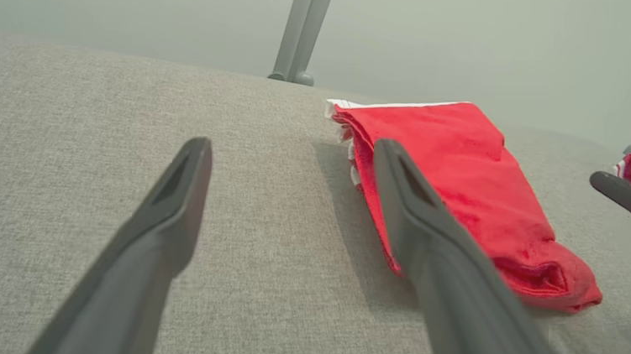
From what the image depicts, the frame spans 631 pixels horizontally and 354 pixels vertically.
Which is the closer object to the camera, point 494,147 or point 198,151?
point 198,151

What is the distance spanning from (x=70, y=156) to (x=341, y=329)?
0.190m

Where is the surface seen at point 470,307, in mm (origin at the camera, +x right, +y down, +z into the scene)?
(25, 21, 70)

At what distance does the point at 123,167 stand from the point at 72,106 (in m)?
0.076

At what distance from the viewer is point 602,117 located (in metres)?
1.059

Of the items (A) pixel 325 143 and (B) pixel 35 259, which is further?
(A) pixel 325 143

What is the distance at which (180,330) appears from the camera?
192 millimetres

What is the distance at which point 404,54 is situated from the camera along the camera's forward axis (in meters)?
0.816

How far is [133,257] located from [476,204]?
22.5cm

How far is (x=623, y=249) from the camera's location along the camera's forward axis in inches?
14.91

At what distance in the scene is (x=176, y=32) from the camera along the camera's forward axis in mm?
667

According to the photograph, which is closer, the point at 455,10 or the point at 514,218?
the point at 514,218

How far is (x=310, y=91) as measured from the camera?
0.438m

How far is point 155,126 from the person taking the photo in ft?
0.960

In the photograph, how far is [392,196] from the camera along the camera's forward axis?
9.5cm

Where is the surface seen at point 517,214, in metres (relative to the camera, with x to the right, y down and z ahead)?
(0.122, 0.022, 0.263)

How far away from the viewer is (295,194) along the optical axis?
285mm

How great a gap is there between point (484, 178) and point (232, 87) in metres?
0.238

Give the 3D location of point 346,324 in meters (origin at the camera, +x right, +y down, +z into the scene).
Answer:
(0.016, 0.076, 0.225)

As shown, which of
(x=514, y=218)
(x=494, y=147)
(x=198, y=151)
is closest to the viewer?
(x=198, y=151)

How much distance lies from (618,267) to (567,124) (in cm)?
81.1

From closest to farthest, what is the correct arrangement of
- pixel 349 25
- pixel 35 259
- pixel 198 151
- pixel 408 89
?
pixel 198 151 → pixel 35 259 → pixel 349 25 → pixel 408 89

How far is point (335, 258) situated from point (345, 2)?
59.1 cm
